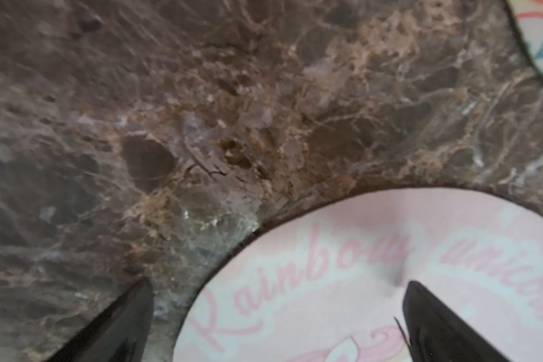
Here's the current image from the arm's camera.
Q: Does the direction the gripper faces take it within 0.03 m of the coaster seen at (296,314)?
A) Yes
B) No
A: A)
